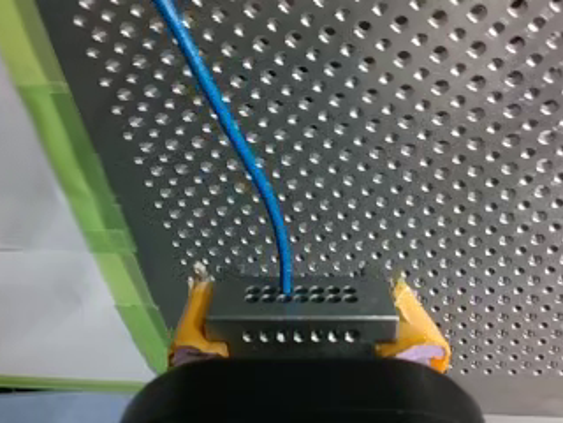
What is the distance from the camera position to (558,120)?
0.309 m

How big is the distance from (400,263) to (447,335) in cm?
9.1

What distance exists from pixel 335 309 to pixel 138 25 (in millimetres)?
263

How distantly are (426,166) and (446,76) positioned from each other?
0.202 feet

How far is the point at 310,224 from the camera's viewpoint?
1.291ft

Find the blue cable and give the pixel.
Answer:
[255, 177]

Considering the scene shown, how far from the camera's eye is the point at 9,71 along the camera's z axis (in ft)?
1.197

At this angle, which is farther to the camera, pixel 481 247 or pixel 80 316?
pixel 80 316

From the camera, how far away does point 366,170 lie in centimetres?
35.6

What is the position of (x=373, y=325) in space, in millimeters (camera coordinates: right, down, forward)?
(21, 26, 120)

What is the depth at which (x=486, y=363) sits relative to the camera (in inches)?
17.75

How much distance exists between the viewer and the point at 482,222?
36.2cm

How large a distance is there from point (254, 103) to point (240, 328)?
239 millimetres

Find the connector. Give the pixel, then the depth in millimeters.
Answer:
[303,309], 123 millimeters

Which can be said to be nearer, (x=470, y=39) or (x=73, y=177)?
(x=470, y=39)

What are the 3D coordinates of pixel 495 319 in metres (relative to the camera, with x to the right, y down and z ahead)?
(0.170, 0.086, 0.416)

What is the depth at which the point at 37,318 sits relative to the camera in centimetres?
54.8

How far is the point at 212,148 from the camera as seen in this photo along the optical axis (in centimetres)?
36.9

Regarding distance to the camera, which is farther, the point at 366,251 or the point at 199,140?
the point at 366,251
